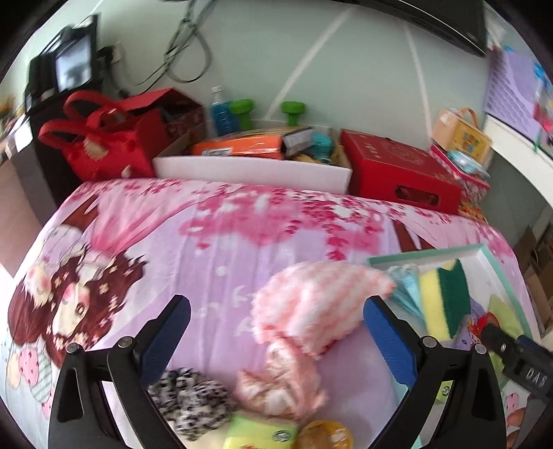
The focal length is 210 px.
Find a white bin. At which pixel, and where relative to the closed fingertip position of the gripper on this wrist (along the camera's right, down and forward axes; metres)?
[252,169], offset (-0.042, -0.162, 0.250)

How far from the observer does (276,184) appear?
394 millimetres

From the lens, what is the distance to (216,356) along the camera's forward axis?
6.62 inches

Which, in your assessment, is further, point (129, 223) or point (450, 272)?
point (129, 223)

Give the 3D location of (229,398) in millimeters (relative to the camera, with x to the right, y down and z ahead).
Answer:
(-36, 127, 129)

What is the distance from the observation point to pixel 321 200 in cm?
35.0

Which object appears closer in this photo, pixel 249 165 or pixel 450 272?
pixel 450 272

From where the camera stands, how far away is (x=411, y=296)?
189mm

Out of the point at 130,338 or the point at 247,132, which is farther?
the point at 247,132

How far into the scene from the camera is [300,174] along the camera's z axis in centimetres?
37.9

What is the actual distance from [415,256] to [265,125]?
1.846ft

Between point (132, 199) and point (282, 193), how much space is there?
0.914ft

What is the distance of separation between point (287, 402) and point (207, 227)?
0.236 metres

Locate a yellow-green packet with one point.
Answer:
(259,431)

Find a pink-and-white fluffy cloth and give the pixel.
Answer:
(317, 300)

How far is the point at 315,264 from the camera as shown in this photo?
208 millimetres

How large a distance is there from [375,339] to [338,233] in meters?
0.215

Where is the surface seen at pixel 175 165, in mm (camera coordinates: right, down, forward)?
(-206, -149, 386)

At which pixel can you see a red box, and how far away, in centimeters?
[401, 172], 40.5 centimeters

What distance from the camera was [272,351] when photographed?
156 millimetres

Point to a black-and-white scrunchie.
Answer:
(186, 397)

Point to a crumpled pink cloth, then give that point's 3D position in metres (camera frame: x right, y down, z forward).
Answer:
(280, 383), at (0.004, 0.111, 0.135)

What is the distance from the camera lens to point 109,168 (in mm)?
377
